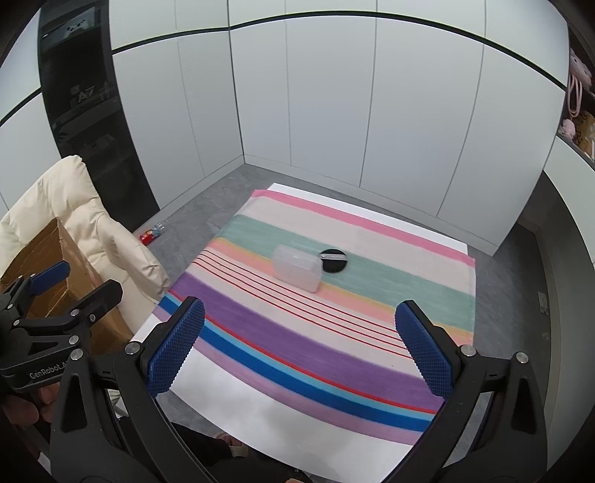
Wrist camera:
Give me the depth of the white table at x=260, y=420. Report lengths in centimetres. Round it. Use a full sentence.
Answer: The distance from the camera to the white table at x=260, y=420 is 24 centimetres.
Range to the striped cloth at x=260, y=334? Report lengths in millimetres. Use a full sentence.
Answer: The striped cloth at x=260, y=334 lies at roughly 337 millimetres from the camera.
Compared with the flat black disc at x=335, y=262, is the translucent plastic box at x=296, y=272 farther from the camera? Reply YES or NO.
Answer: NO
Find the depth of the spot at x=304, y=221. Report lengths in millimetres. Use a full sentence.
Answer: The range from the camera to the spot at x=304, y=221 is 520 millimetres.
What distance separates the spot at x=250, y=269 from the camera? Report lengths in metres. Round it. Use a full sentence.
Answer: Looking through the camera, the spot at x=250, y=269 is about 0.43 metres away.
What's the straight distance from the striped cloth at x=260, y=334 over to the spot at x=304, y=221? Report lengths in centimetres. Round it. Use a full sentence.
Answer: Taking depth into account, the striped cloth at x=260, y=334 and the spot at x=304, y=221 are 27 centimetres apart.
